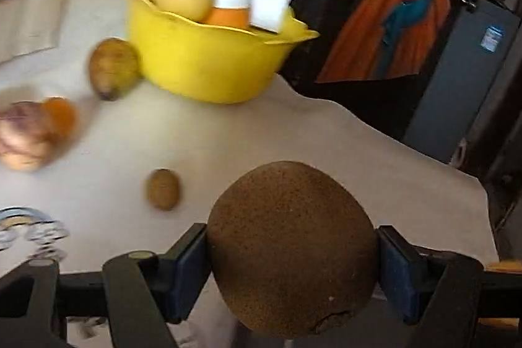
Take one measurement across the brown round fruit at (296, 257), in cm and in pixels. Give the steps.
True size: about 5.3 cm
Opposite edges: (265, 165), (321, 332)
Size in pixels = sqrt((321 - 265)^2 + (332 - 165)^2) = 176 px
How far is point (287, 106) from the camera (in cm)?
54.4
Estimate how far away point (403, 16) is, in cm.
108.7
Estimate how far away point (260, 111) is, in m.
0.504
